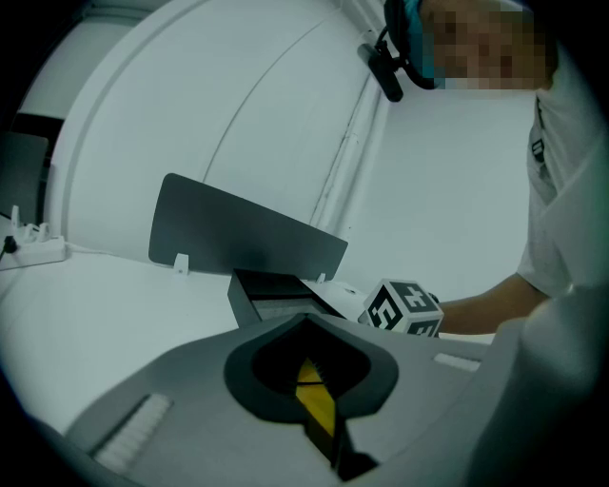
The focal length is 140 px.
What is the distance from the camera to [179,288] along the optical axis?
26.9cm

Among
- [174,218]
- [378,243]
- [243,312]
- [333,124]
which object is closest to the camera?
[243,312]

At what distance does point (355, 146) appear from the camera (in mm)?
648

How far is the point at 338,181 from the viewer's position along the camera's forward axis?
650 millimetres

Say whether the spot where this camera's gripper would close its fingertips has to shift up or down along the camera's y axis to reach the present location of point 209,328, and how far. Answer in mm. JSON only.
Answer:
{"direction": "down", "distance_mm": 109}

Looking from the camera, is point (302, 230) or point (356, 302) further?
point (356, 302)

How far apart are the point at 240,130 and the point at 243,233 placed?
37.1cm

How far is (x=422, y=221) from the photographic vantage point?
719mm

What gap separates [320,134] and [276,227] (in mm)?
528

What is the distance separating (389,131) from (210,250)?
150.6cm

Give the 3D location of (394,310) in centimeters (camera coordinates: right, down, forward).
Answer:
(9.9, 7.6, 13.6)

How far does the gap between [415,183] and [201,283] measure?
121.5 centimetres

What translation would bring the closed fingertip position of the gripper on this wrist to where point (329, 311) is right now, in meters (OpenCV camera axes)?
(0.054, 0.119, 0.226)

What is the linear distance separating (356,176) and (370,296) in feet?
2.772

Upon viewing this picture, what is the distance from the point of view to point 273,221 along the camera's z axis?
46.2 cm

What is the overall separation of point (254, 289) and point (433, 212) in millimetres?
1000

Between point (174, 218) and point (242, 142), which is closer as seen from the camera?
point (174, 218)

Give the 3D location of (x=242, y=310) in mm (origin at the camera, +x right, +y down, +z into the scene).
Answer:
(-123, 134, 254)

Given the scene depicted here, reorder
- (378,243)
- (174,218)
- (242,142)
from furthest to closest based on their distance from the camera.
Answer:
(378,243) > (242,142) > (174,218)

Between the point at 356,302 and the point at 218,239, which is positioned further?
the point at 356,302

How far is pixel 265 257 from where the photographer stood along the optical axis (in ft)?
1.612

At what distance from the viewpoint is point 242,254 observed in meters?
0.435

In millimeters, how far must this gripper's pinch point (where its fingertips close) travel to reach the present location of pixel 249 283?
240

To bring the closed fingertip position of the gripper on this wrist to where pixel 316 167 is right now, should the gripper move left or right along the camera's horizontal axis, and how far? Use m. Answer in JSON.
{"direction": "right", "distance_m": 0.048}

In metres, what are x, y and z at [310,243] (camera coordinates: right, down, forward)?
(0.024, 0.002, 0.597)

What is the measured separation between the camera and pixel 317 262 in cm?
66.8

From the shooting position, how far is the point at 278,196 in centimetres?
58.4
